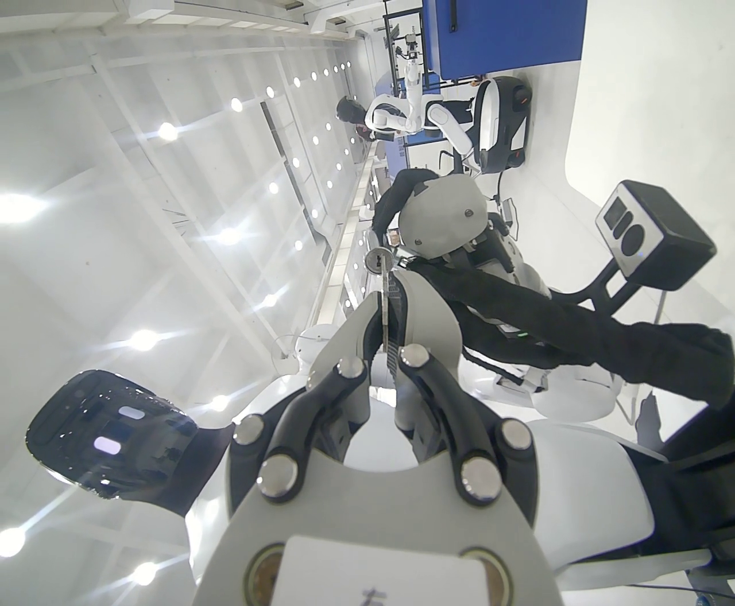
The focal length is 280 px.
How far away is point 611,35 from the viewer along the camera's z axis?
393 millimetres

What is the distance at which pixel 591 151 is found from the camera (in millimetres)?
483

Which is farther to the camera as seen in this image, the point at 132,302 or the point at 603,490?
the point at 132,302

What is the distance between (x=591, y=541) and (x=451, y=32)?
1.19 meters

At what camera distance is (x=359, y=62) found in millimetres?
6343

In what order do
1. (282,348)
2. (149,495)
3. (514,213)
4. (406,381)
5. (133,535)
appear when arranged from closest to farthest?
(406,381)
(149,495)
(514,213)
(133,535)
(282,348)

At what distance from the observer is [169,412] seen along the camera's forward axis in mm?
437

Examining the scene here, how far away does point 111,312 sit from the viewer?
2750 mm

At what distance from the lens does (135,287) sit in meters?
2.96

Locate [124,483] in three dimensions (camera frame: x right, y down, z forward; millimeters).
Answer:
(-368, 292, 363)

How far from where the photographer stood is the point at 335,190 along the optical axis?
264.31 inches

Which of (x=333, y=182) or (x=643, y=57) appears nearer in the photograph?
(x=643, y=57)

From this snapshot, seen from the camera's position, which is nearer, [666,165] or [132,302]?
[666,165]

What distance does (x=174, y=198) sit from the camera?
3405 mm

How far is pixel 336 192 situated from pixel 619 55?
6.76 meters

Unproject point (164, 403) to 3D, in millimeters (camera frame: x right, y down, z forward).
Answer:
(-359, 203, 449)

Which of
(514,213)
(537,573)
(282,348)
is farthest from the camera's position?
(282,348)

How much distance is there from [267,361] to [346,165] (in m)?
5.08

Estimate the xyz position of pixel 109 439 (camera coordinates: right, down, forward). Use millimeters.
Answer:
(-387, 226, 365)

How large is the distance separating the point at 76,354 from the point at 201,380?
1.36m

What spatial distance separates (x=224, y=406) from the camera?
12.126 feet

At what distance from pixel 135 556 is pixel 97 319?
2420 millimetres

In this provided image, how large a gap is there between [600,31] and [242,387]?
15.328 feet
